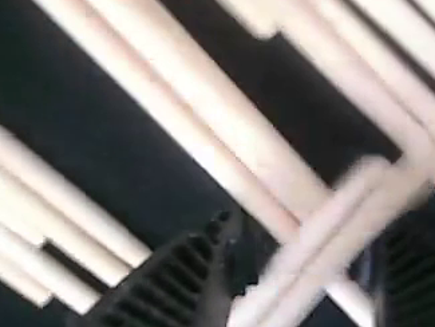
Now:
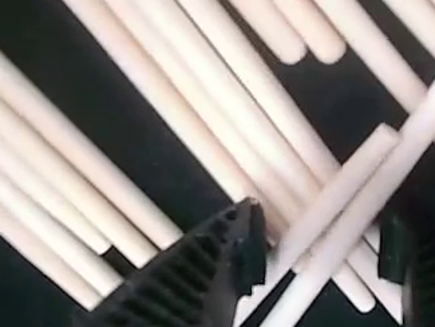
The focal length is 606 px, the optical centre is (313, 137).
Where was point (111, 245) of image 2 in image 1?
[56, 243]
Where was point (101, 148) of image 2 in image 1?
[34, 150]
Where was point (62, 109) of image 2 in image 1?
out of view
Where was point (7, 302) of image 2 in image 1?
out of view
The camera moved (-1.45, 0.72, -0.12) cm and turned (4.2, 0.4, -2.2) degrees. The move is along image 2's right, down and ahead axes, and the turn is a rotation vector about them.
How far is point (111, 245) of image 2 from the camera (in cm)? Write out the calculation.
Match in image 1: (56, 243)
Lens distortion: small
Corrected for the turn = (56, 243) rotated by (-4.2, -0.4, 2.2) degrees = (42, 280)
Parallax in x = 42 − 111 = -69 px
Pixels from centre = 42 − 313 = -271 px
Depth = (focal length × move right − pixels from centre × move ahead) ÷ parallax = (606 × (-1.45) − (-271) × (-0.12)) ÷ (-69) = (-878.7 − 32.52) ÷ (-69) = -911.22 ÷ (-69) = 13.2 cm
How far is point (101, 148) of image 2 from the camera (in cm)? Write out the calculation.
Match in image 1: (34, 150)
Lens distortion: small
Corrected for the turn = (34, 150) rotated by (-4.2, -0.4, 2.2) degrees = (27, 184)
Parallax in x = 27 − 101 = -74 px
Pixels from centre = 27 − 313 = -286 px
Depth = (focal length × move right − pixels from centre × move ahead) ÷ parallax = (606 × (-1.45) − (-286) × (-0.12)) ÷ (-74) = (-878.7 − 34.32) ÷ (-74) = -913.02 ÷ (-74) = 12.3 cm
